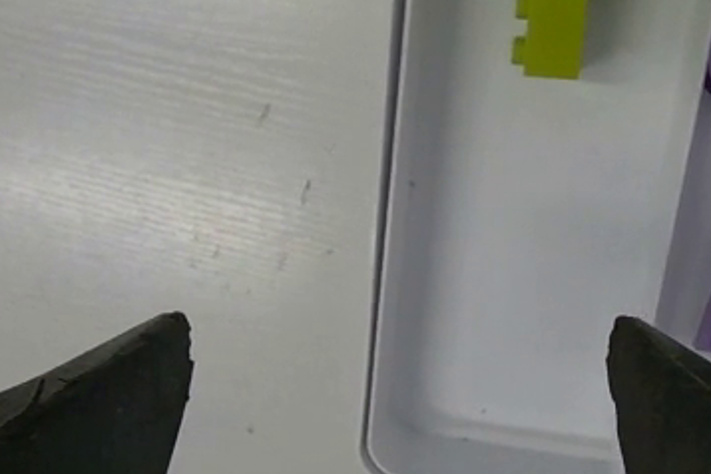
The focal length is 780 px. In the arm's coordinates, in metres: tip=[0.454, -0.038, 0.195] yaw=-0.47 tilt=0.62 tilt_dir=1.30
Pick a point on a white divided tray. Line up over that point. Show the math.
White divided tray: pixel (556, 208)
Where the gripper would land: (476, 165)
Gap right in the picture ≈ 0.033 m
Gap up in the picture ≈ -0.017 m
Picture right, in the arm's axes = (cos(yaw), sin(yaw)) = (cos(-0.47), sin(-0.47)) = (0.892, -0.453)
Picture up, in the arm's axes = (-sin(yaw), cos(yaw)) = (0.453, 0.892)
Move = gap right * picture right + gap up * picture up = 0.033 * (0.892, -0.453) + (-0.017) * (0.453, 0.892) = (0.022, -0.030) m
New position = tip + move = (0.454, -0.038) + (0.022, -0.030) = (0.476, -0.068) m
Length of the move = sqrt(0.022^2 + (-0.030)^2) = 0.037 m
Lined up before the move (within 0.02 m)? 0.037 >= 0.02, so no
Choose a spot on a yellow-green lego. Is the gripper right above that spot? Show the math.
Yellow-green lego: pixel (552, 4)
Where the gripper would land: (476, 165)
Gap right in the picture ≈ 0.028 m
Gap up in the picture ≈ 0.061 m
Picture right, in the arm's axes = (cos(yaw), sin(yaw)) = (cos(-0.47), sin(-0.47)) = (0.892, -0.453)
Picture up, in the arm's axes = (-sin(yaw), cos(yaw)) = (0.453, 0.892)
Move = gap right * picture right + gap up * picture up = 0.028 * (0.892, -0.453) + 0.061 * (0.453, 0.892) = (0.053, 0.042) m
New position = tip + move = (0.454, -0.038) + (0.053, 0.042) = (0.507, 0.004) m
Length of the move = sqrt(0.053^2 + 0.042^2) = 0.068 m
Lined up (within 0.02 m)? 0.068 >= 0.02, so no
